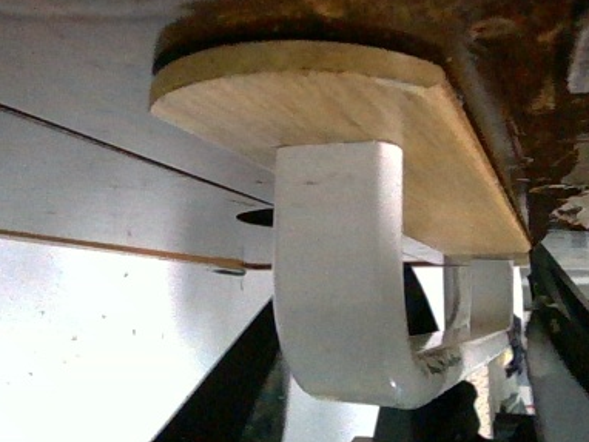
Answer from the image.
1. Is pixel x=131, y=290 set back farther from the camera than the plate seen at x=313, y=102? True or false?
true
